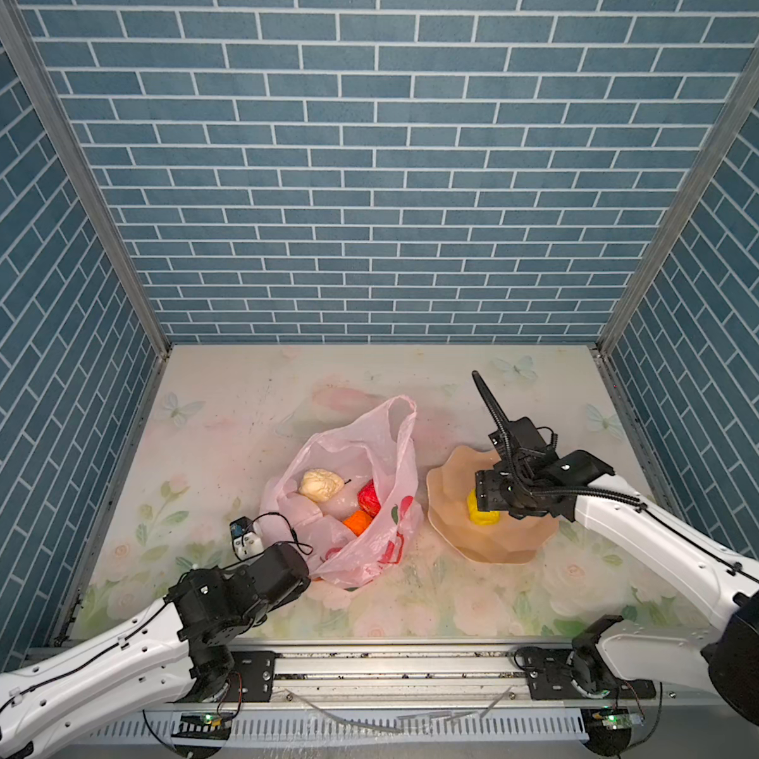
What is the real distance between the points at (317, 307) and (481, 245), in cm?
42.1
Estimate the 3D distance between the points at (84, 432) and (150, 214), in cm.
46.9
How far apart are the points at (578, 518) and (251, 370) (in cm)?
85.9
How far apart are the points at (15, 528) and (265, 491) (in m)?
0.394
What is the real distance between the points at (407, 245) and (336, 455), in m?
0.500
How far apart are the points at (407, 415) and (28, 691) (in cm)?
61.1
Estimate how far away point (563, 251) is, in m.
1.057
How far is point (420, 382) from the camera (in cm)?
116.6
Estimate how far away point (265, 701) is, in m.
0.726
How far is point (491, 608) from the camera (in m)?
0.824
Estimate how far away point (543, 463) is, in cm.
64.6
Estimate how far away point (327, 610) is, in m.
0.819
